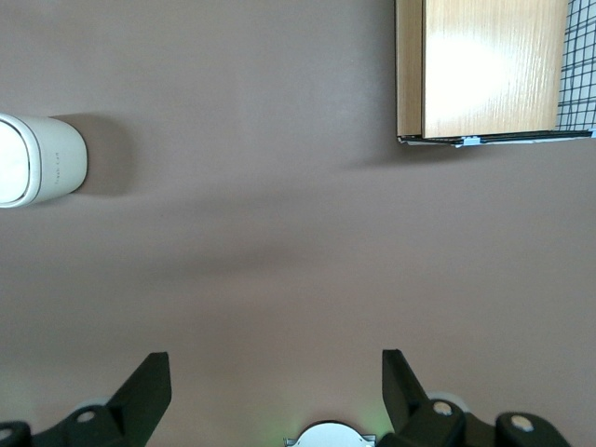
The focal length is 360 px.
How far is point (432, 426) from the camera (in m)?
0.087
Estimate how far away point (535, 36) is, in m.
0.397
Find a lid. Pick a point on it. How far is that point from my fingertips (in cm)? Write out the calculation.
Where the fingertips would meet: pixel (279, 347), depth ≈ 15.5 cm
Lid: pixel (13, 148), depth ≈ 47.5 cm
Forward = object depth - fingertip depth = 47.5 - 15.5 = 32.0 cm
Right of the fingertips ≈ -37.6 cm
Down from the fingertips ≈ -15.4 cm
Total distance = √(forward² + right² + down²) = √(32.0² + (-37.6)² + (-15.4)²) = 51.7 cm
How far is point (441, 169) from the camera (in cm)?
59.0
